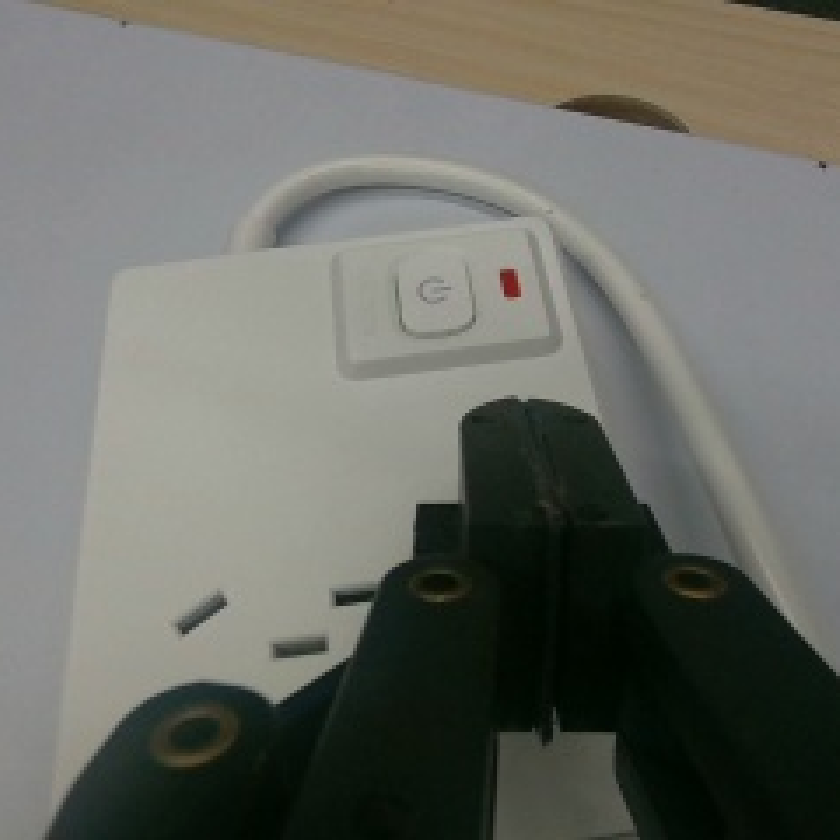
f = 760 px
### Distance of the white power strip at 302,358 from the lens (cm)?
About 13.2 cm.

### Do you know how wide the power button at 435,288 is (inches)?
About 0.5 in.

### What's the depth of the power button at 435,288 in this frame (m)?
About 0.135 m.

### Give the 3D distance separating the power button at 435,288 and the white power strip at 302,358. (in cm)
About 2.6 cm.

